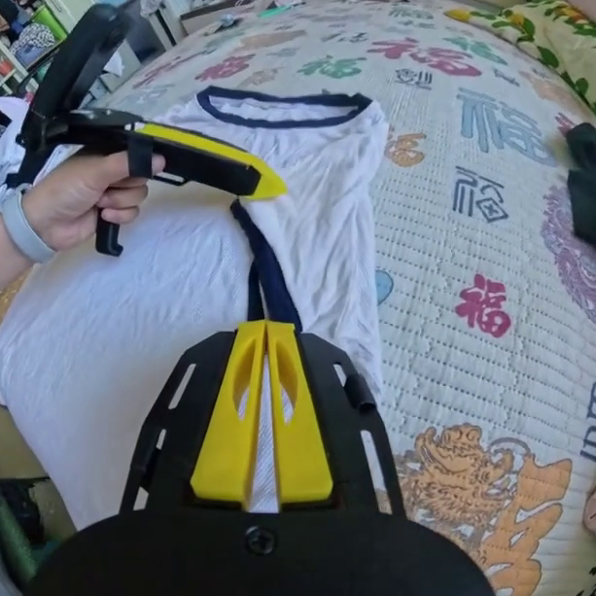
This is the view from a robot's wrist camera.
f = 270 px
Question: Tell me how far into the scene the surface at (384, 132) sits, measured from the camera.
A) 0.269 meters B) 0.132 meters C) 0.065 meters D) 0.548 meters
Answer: A)

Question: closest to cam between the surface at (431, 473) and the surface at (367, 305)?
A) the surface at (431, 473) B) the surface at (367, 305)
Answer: A)

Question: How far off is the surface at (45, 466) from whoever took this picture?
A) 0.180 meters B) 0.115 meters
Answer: A)

